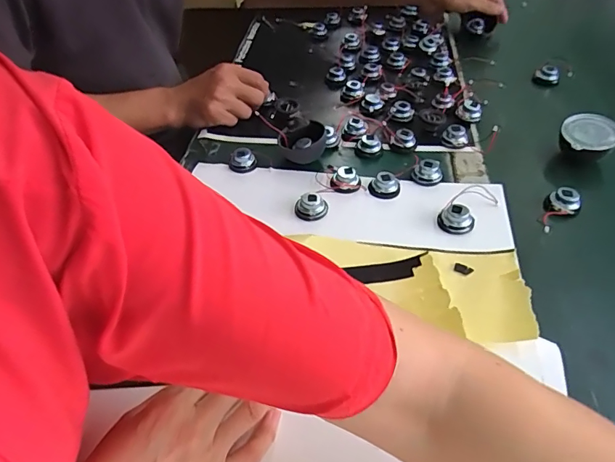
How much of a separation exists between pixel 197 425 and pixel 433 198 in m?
0.359

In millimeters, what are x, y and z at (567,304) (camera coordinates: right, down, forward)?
(281, 80, 499)

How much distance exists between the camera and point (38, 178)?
158 millimetres

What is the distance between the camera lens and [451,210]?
0.484 metres

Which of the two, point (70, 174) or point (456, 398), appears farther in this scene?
point (456, 398)

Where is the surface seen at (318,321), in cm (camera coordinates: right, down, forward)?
(0.5, 4.1, 20.1)

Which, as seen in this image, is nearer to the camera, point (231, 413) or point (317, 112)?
point (231, 413)

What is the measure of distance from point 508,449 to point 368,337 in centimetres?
8.8

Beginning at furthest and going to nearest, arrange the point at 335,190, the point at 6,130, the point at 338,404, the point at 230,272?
the point at 335,190, the point at 338,404, the point at 230,272, the point at 6,130

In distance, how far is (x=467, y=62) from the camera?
2.494 feet

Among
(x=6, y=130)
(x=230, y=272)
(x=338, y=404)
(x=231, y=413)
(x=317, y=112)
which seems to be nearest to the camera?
(x=6, y=130)

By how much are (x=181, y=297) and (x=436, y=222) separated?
36.4cm

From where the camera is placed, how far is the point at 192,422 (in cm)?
29.2

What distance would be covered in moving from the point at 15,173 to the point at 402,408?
0.659 ft

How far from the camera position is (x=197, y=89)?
23.74 inches

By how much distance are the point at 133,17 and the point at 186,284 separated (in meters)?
0.639

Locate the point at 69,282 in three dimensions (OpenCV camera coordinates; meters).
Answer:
(-0.100, 0.022, 0.181)

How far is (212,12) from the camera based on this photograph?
131.3cm

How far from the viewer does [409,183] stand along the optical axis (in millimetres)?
543

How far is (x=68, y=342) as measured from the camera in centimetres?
20.3

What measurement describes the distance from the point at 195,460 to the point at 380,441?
123mm

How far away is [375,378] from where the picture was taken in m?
0.212
